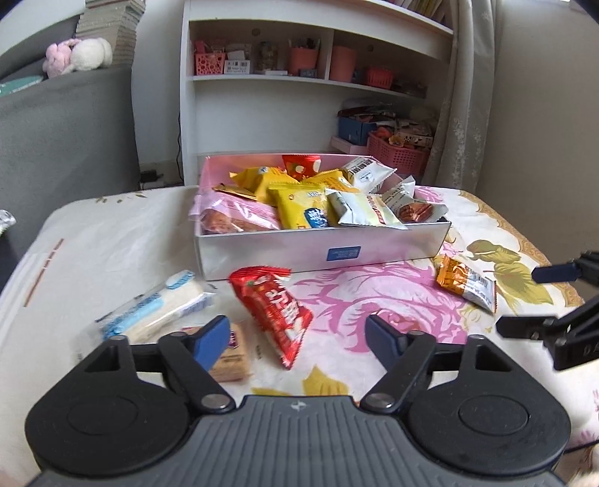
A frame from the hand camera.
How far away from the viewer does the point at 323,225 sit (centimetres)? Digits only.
25
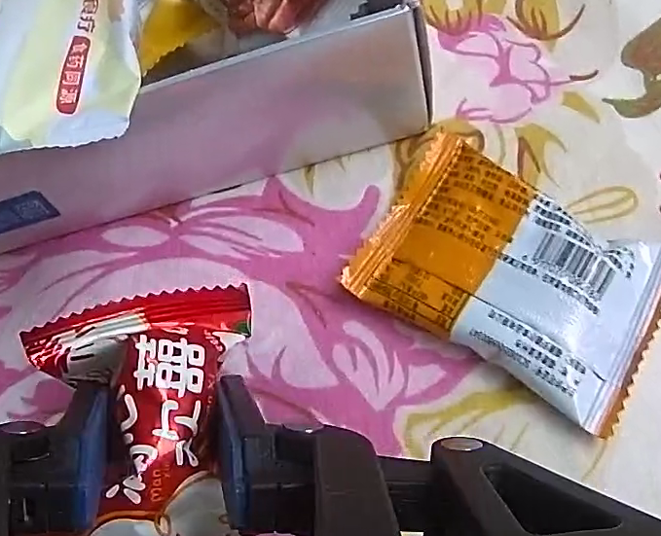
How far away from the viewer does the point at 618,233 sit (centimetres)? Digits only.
18
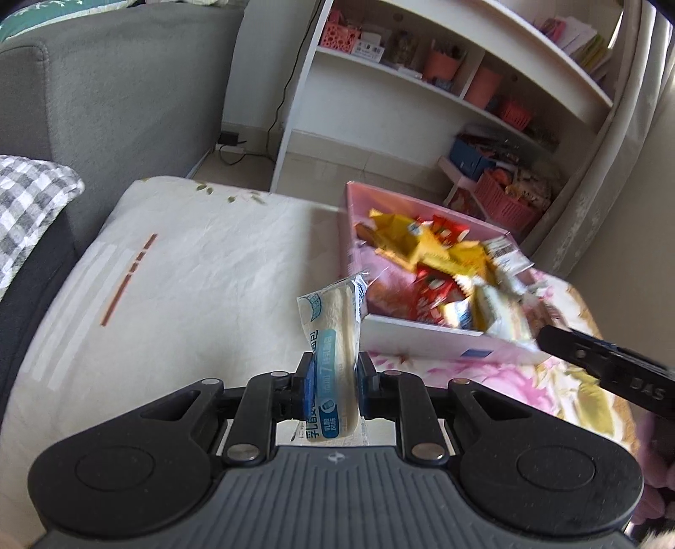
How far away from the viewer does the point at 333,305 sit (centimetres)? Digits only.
15
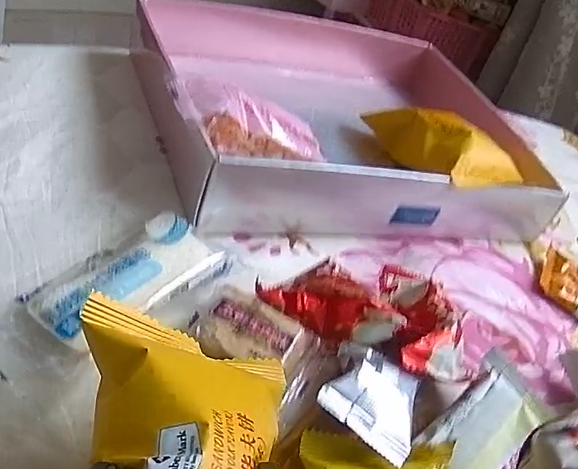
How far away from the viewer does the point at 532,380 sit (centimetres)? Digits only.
30
